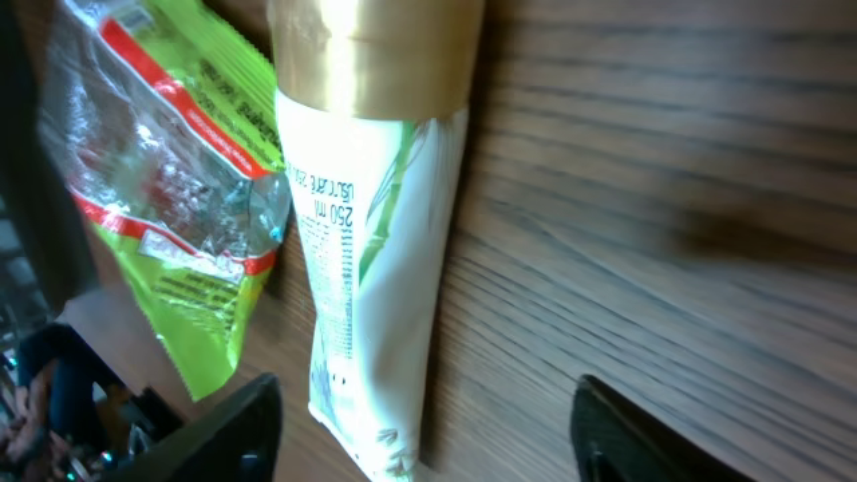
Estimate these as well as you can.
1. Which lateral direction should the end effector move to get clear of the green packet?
right
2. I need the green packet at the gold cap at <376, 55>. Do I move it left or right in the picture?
right
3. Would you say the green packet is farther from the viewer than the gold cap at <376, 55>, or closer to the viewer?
farther
